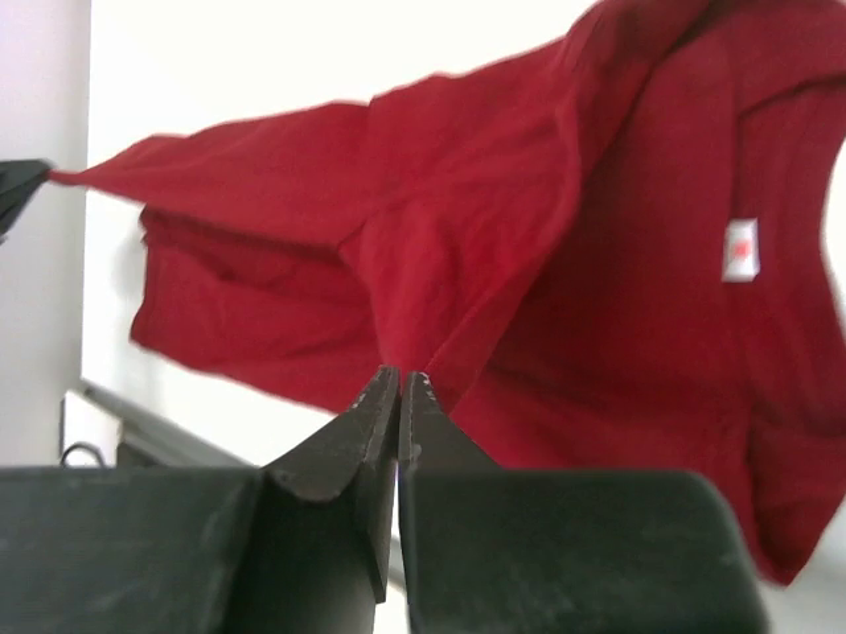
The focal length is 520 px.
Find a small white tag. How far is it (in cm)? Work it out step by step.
Position in the image: (742, 248)
Endpoints: (740, 219), (740, 281)
Apparent span = 281 - 219 = 62 px
True span: about 2.9 cm
Depth = focal length * true span / apparent span = 520 * 2.9 / 62 = 24.3 cm
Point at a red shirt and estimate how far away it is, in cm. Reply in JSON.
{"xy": [528, 225], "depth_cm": 29.5}
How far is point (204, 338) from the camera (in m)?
0.524
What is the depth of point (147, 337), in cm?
61.0
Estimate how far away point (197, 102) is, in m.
0.540
